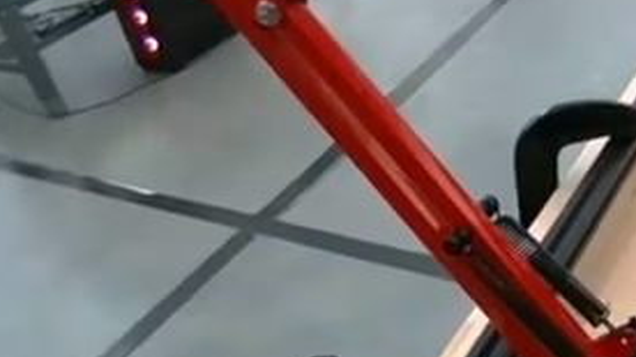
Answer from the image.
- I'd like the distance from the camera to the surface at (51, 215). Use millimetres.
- 2561 mm
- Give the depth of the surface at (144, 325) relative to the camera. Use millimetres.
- 1933 mm
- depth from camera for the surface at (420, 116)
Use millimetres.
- 2517 mm
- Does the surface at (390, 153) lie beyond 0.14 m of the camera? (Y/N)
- Y
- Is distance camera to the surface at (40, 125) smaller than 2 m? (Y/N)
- N
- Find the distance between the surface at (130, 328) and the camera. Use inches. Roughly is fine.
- 76 in
